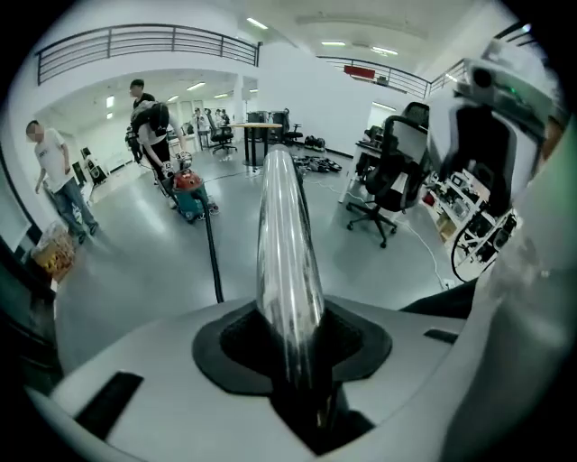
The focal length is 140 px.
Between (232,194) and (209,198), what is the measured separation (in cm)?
29.1

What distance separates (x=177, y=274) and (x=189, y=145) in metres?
4.028

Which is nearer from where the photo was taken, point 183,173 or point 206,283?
point 206,283

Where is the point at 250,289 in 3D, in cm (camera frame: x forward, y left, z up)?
(84.2, 25.6, -41.0)

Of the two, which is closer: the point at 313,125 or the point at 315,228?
the point at 315,228

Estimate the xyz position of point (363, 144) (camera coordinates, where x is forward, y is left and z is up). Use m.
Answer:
(1.224, -0.809, 0.895)

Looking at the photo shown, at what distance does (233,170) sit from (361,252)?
2.359 meters

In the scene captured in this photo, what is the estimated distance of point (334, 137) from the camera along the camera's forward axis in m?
3.769

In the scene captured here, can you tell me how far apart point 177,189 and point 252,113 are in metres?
4.367

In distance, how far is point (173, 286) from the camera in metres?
0.758

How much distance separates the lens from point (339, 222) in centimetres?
144.0

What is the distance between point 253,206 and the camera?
1.513m

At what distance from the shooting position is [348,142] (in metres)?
3.694

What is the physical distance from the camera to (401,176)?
2.787 ft

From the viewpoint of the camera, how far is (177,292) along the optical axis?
733 millimetres

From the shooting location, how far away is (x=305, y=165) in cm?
248.1

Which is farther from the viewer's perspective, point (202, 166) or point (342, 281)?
point (202, 166)
